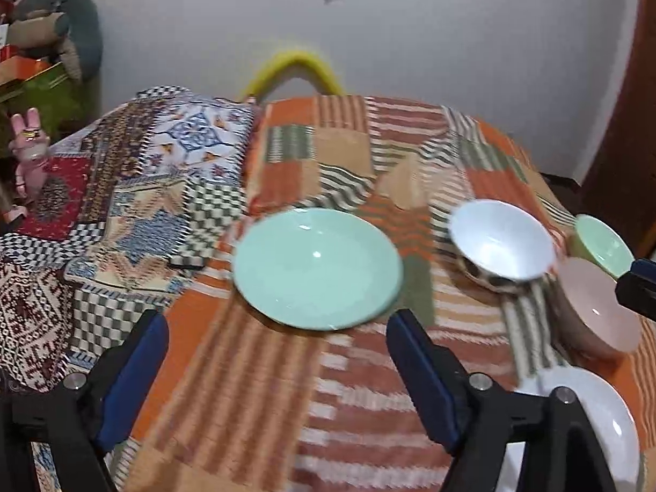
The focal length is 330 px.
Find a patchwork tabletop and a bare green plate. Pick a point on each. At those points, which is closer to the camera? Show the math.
Patchwork tabletop: at (332, 416), depth: about 23.2 cm
Bare green plate: at (317, 268), depth: about 36.3 cm
Compare the depths: 23.2 < 36.3
Closer to the camera: patchwork tabletop
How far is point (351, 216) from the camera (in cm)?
40.7
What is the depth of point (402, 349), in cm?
9.0
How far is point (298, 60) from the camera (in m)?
1.260
